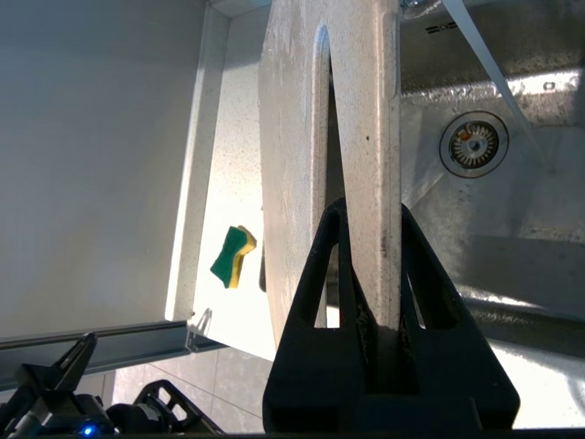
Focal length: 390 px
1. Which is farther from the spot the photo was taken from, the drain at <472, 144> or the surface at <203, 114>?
the surface at <203, 114>
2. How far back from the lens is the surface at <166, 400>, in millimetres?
725 millimeters
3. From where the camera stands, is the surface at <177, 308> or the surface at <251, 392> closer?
the surface at <177, 308>
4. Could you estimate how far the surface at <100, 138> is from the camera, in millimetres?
637 millimeters
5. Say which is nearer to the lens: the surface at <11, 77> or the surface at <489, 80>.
the surface at <11, 77>
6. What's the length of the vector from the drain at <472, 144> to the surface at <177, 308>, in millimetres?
603 millimeters
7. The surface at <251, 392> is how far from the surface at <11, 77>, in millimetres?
1665 millimeters
